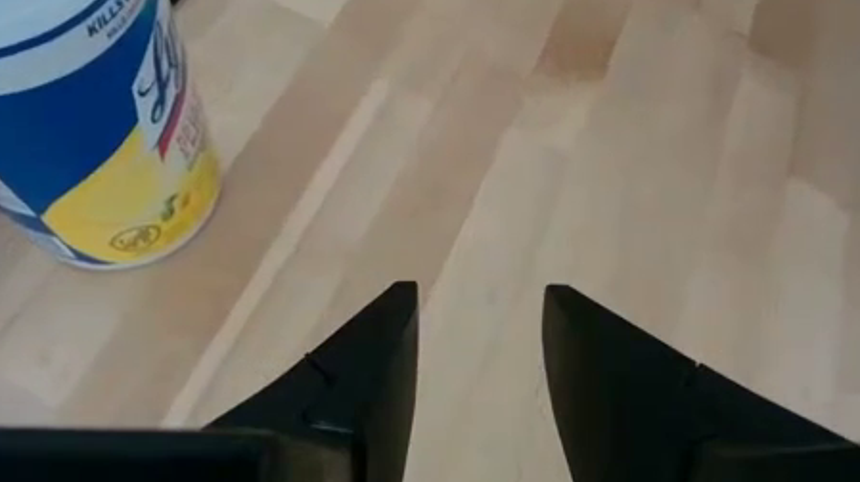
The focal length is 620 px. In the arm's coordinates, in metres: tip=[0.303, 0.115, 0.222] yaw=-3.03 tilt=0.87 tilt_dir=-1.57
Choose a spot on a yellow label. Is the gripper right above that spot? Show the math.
Yellow label: pixel (133, 209)
Where the gripper would land: (381, 465)
Offset right in the picture ≈ -0.124 m
Offset up in the picture ≈ 0.100 m
Picture right, in the arm's axes = (cos(yaw), sin(yaw)) = (cos(-3.03), sin(-3.03)) = (-0.994, -0.111)
Picture up, in the arm's axes = (-sin(yaw), cos(yaw)) = (0.111, -0.994)
Move = offset right × picture right + offset up × picture up = -0.124 × (-0.994, -0.111) + 0.100 × (0.111, -0.994) = (0.134, -0.086) m
New position = tip + move = (0.303, 0.115) + (0.134, -0.086) = (0.437, 0.029) m
Distance to move = √(0.134² + (-0.086)²) = 0.159 m
Lined up (within 0.02 m)? 0.159 ≥ 0.02, so no
